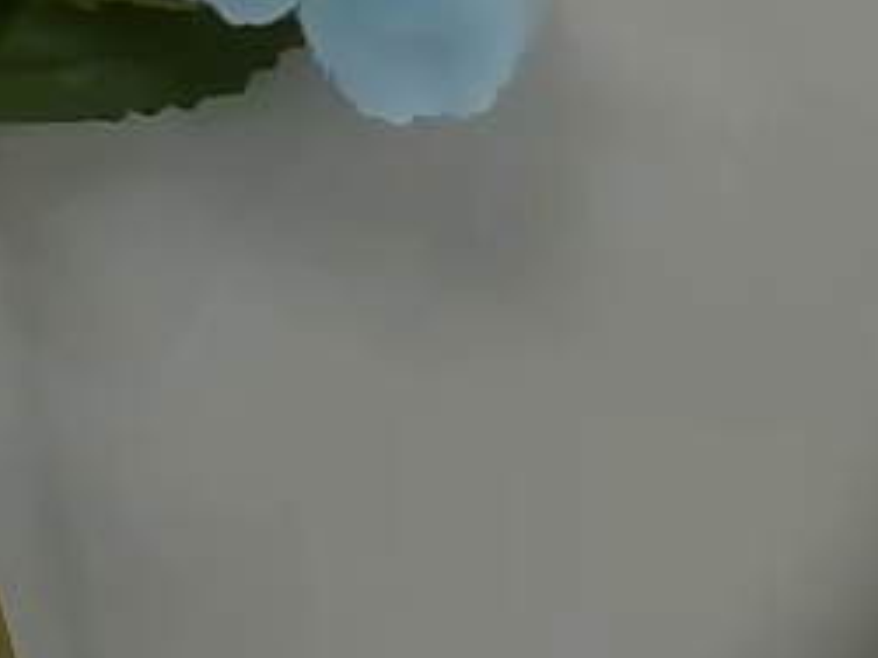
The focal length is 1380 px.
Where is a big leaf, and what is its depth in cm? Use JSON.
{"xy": [36, 57], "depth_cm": 21.1}
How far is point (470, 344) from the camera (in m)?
0.215
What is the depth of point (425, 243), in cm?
21.4
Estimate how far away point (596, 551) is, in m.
0.217
